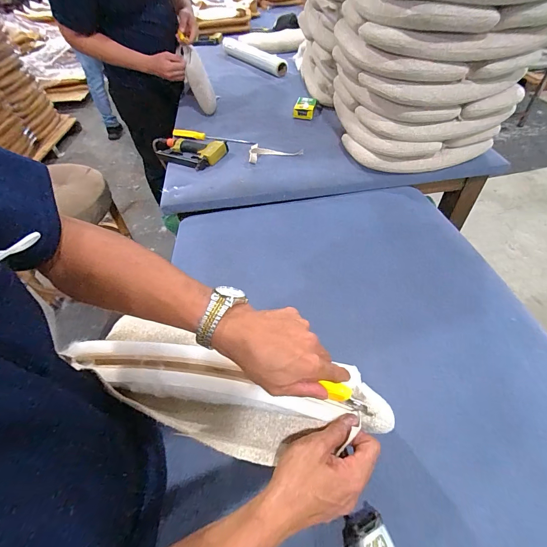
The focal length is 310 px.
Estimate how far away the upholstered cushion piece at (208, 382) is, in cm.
38.2
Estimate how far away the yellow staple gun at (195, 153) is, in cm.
104.1
